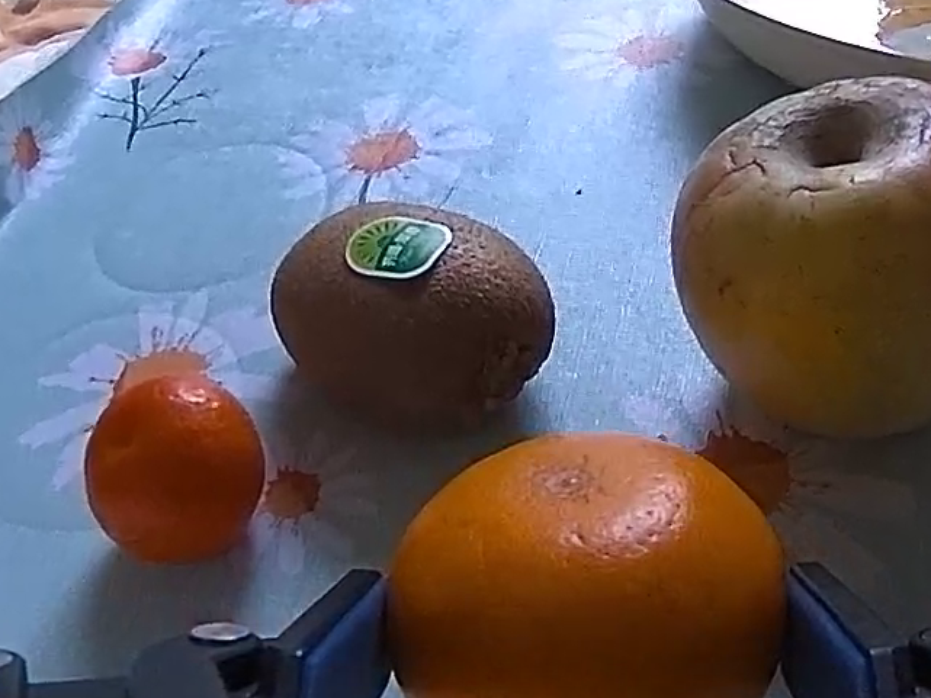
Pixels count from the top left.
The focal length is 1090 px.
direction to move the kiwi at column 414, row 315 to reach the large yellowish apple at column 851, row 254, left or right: right
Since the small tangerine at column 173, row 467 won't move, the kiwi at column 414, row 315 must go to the left in the image to meet it.
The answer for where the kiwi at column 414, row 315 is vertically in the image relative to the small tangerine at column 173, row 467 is up.
